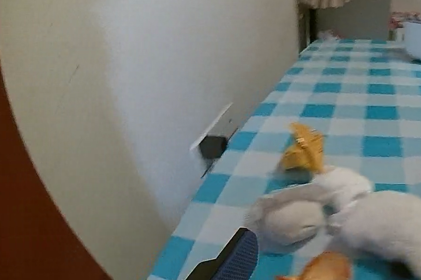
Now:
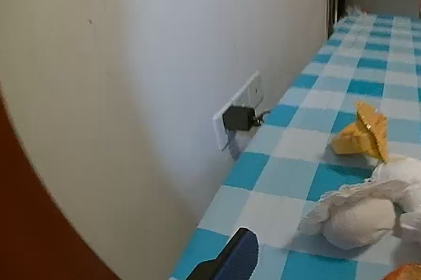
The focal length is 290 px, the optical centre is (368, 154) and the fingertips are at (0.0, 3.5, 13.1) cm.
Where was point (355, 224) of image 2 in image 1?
[283, 222]
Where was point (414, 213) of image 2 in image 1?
[341, 212]
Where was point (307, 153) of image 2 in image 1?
[261, 171]
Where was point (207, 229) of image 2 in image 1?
[178, 236]
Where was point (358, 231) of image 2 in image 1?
[285, 228]
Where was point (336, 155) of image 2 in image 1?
[284, 170]
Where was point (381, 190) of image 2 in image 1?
[301, 193]
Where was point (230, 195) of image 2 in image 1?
[197, 209]
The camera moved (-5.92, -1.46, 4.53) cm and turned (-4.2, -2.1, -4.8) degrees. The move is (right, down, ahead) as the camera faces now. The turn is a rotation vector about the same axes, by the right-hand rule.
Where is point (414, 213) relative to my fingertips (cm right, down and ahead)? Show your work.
Match in image 1: (341, 212)
Lens distortion: small
Without the rotation = (341, 212) rotated by (4.2, 2.1, 4.8) degrees = (348, 188)
Shift in x = 348 - 414 = -66 px
Pixels from centre = 348 - 368 = -20 px
Depth = (focal length * move right - pixels from centre * move ahead) / shift = (290 * (-5.92) - (-20) * 4.53) / (-66) = (-1716.8 - (-90.6)) / (-66) = -1626.2 / (-66) = 24.6 cm
Right of the camera = (x - centre x) * depth / focal length = (414 - 368) * 24.6 / 290 = 3.9 cm
Down from the camera = (y - centre y) * depth / focal length = (213 - 154) * 24.6 / 290 = 5.0 cm
Offset = (right, down, depth) - fingertips = (3.9, 5.0, 24.6) - (0.0, 3.5, 13.1) = (3.9, 1.5, 11.5) cm
Between the fingers? no
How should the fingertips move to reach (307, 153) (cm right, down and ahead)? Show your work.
Match in image 1: (261, 171)
Lens distortion: too large to triangulate
Estimated depth: about 32.3 cm
Right of the camera = (x - centre x) * depth / focal length = (307 - 368) * 32.3 / 290 = -6.8 cm
Down from the camera = (y - centre y) * depth / focal length = (153 - 154) * 32.3 / 290 = -0.1 cm
Offset = (right, down, depth) - fingertips = (-6.8, -0.1, 32.3) - (0.0, 3.5, 13.1) = (-6.8, -3.6, 19.2) cm
Between the fingers? no
